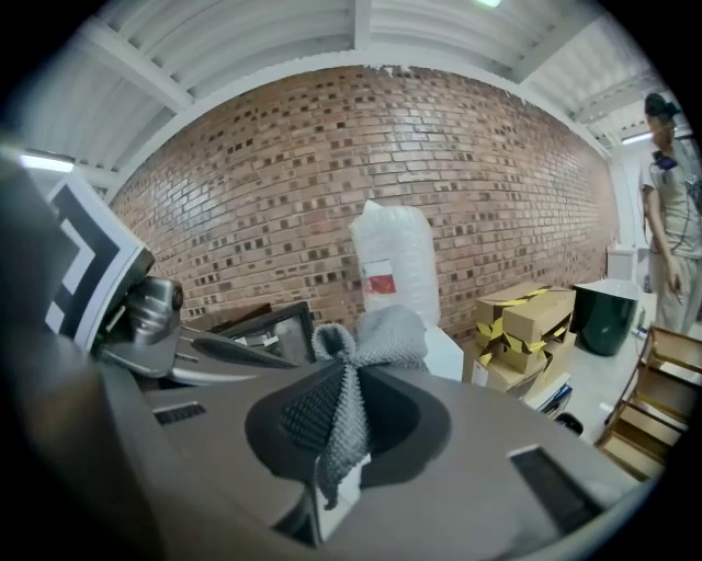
Q1. How far is the cloth at 378,334 from me, looking through this camera?
A1. ~10.1 centimeters

Q2. What's the depth to point 271,169?
A2. ~71.7 centimeters

Q3. Relative to the camera, is point 212,199 nearer than point 355,380?
A3. no

